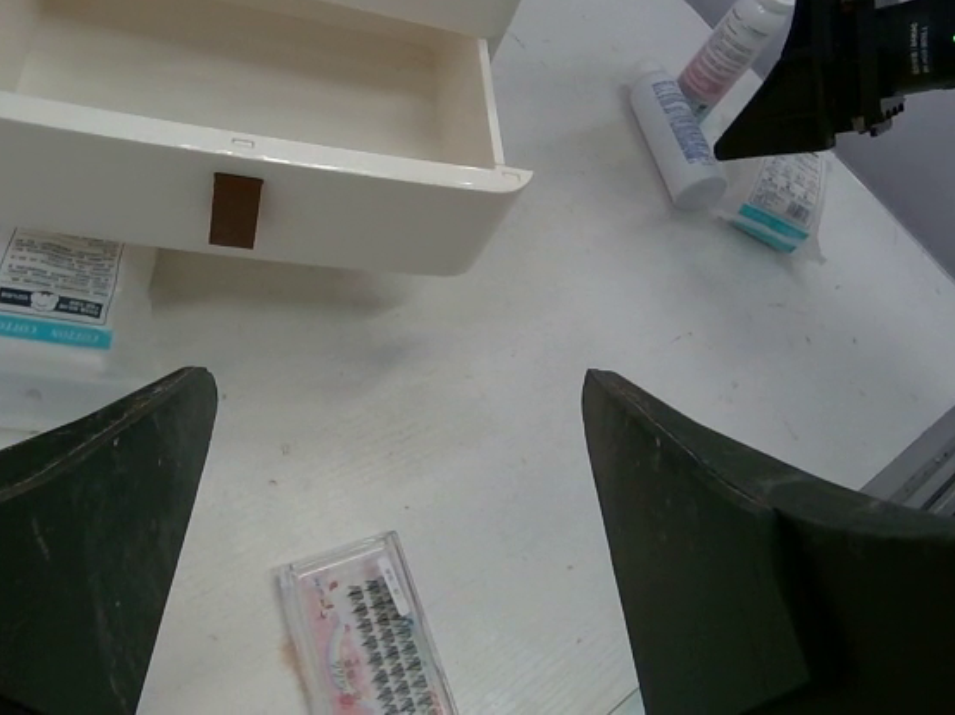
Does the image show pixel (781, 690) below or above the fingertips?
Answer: Below.
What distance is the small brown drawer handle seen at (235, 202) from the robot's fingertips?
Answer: 6.8 inches.
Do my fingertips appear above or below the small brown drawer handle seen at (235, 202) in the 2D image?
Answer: Below.
